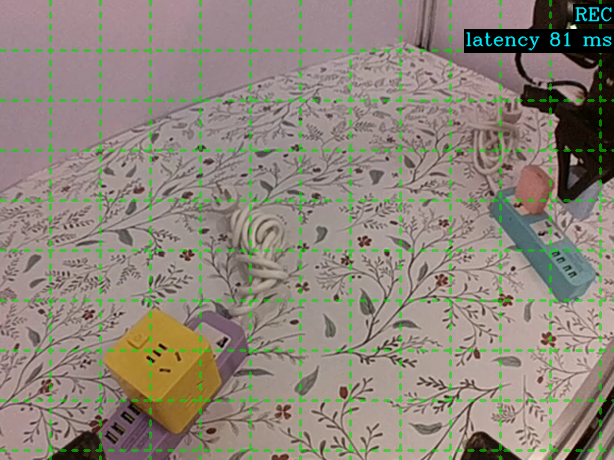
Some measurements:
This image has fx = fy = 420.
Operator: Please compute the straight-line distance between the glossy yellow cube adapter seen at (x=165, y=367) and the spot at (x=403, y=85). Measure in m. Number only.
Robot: 0.674
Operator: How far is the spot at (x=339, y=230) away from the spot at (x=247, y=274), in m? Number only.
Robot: 0.118
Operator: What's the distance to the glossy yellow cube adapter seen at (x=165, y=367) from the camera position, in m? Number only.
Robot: 0.257
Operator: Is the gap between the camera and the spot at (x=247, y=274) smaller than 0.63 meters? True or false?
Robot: True.
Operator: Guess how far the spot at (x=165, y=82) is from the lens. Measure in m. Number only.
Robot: 0.644
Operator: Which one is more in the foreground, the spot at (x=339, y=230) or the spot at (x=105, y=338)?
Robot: spot at (x=105, y=338)
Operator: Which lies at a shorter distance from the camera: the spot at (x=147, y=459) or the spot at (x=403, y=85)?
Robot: spot at (x=147, y=459)
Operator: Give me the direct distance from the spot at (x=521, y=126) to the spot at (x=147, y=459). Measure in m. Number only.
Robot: 0.726
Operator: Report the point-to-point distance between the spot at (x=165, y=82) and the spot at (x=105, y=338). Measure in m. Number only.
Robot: 0.451
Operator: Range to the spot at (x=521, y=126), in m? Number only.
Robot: 0.656
